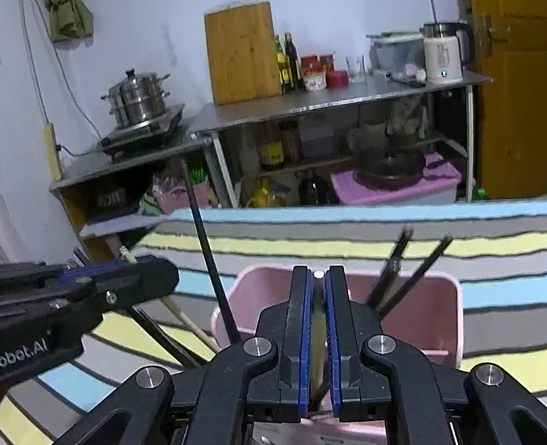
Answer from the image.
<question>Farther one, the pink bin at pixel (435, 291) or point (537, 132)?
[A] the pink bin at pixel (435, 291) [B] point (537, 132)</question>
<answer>B</answer>
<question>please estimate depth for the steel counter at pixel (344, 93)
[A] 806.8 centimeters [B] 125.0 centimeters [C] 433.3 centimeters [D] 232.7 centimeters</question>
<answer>B</answer>
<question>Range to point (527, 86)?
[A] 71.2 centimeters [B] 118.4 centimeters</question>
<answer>B</answer>
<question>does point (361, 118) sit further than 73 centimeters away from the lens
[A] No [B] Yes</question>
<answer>B</answer>
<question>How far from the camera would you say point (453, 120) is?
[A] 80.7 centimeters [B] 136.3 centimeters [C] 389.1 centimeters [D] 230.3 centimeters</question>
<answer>B</answer>
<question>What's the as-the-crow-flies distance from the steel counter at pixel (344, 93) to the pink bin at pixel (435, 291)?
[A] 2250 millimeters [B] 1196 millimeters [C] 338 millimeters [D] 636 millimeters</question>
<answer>B</answer>
